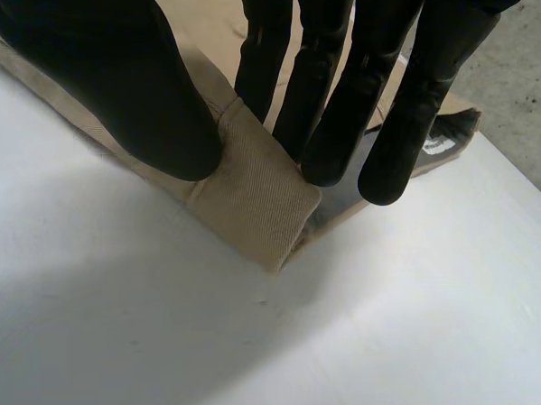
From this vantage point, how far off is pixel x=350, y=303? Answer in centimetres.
18.3

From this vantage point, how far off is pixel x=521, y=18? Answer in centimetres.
50.2

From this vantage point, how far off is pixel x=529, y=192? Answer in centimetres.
46.1

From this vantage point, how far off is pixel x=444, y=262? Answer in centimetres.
22.8

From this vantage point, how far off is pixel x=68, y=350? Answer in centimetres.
12.6

